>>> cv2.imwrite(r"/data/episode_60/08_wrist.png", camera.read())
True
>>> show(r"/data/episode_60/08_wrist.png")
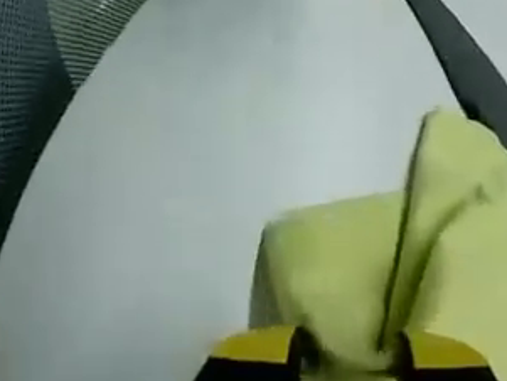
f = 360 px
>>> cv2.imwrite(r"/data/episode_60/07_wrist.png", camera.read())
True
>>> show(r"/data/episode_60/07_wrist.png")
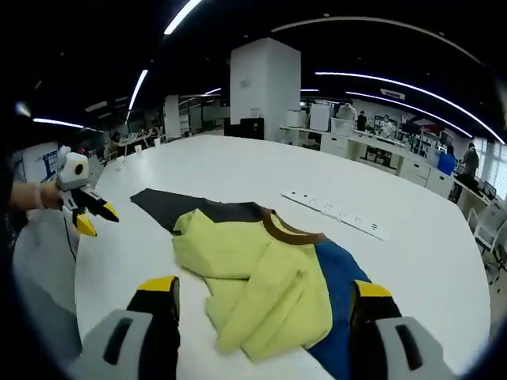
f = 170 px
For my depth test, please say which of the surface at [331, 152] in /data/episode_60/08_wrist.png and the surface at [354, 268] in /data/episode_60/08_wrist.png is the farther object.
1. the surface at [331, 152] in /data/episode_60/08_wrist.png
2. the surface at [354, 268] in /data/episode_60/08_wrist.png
1
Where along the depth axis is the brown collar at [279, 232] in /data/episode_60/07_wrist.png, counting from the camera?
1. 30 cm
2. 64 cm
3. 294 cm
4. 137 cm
1
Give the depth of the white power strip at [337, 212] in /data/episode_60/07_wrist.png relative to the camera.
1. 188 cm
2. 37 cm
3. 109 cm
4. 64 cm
2
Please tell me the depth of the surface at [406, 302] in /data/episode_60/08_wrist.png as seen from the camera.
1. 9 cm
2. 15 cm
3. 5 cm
2
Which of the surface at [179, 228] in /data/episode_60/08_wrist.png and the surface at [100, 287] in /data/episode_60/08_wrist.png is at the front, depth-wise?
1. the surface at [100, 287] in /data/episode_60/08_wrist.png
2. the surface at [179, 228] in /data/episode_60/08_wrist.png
1
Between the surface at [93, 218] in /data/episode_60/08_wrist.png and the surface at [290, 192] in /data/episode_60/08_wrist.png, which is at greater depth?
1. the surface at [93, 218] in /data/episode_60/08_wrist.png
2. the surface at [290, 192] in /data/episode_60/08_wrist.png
2
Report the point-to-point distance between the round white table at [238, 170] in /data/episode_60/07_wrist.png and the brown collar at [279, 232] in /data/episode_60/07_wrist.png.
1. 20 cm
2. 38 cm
2
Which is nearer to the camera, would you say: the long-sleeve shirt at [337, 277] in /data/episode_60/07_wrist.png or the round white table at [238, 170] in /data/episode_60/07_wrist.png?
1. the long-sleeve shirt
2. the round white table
1
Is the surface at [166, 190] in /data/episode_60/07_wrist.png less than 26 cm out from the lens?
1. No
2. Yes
1
